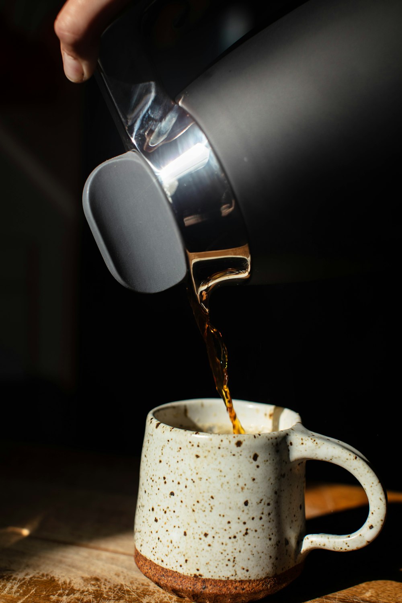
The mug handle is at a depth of 38.5 centimeters.
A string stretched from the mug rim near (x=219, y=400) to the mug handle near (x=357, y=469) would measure 10.4 centimeters.
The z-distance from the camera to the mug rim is 46.3 centimeters.
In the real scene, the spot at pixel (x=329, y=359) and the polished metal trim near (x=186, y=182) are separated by 27.8 centimeters, point to point.
